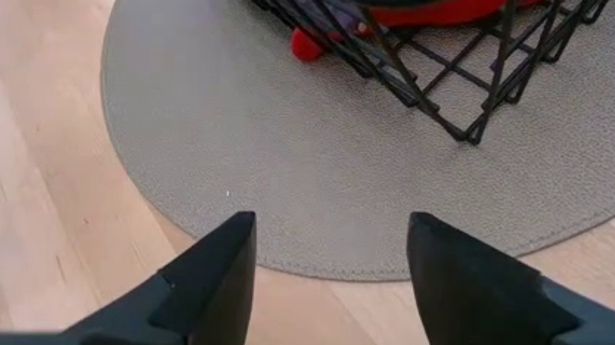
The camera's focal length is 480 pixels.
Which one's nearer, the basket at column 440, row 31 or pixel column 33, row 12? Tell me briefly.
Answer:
It looks like the basket at column 440, row 31 is nearer.
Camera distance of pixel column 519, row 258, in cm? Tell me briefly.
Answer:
Looks like 18.4 cm.
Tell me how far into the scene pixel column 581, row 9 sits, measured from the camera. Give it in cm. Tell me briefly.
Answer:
About 19.4 cm from the camera.
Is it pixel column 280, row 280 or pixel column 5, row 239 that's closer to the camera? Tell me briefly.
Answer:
Pixel column 280, row 280 is closer to the camera.
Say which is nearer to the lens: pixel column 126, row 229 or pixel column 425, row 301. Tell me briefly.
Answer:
Pretty sure it's pixel column 425, row 301.
